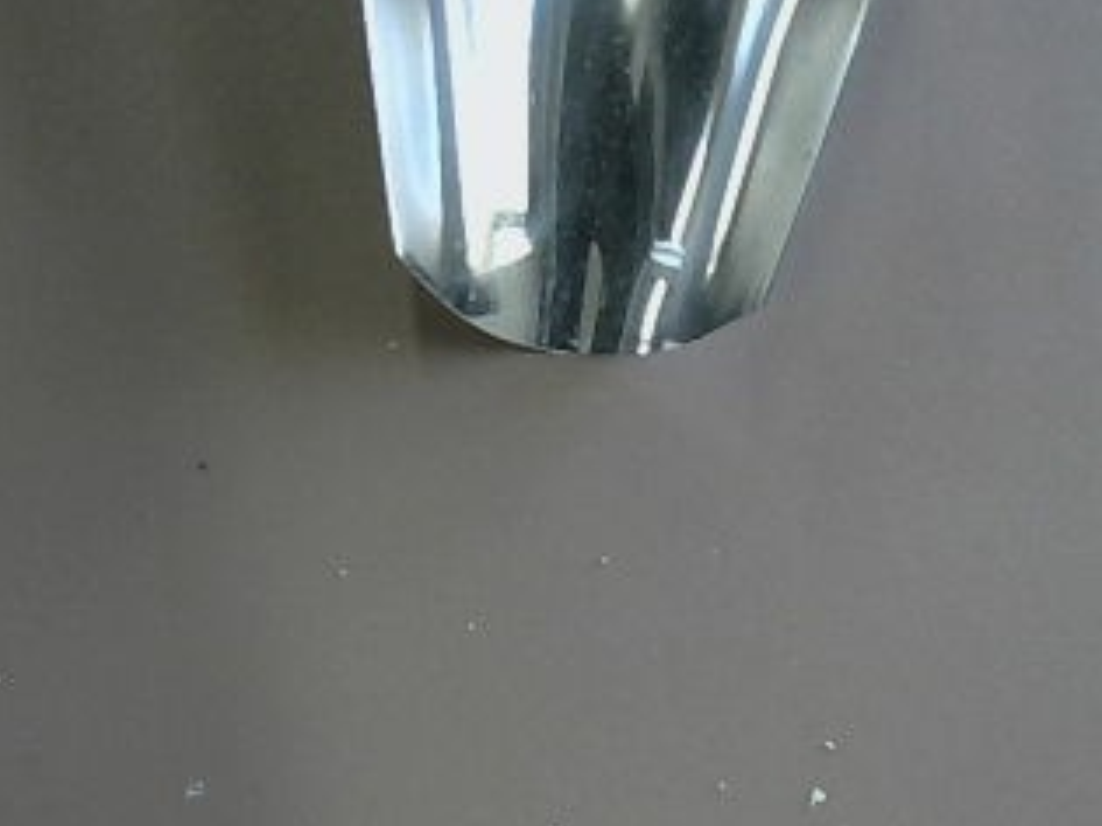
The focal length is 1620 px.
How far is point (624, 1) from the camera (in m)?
0.286
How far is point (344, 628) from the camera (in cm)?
31.5
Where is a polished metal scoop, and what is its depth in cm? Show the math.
Location: (638, 26)
Opposite edges: (365, 49), (855, 49)
Apparent span = 855 - 365 = 490 px
Physical span ~ 8.5 cm
Distance from the camera = focal length * physical span / apparent span = 1620 * 8.5 / 490 = 28.1 cm
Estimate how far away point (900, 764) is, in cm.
32.2
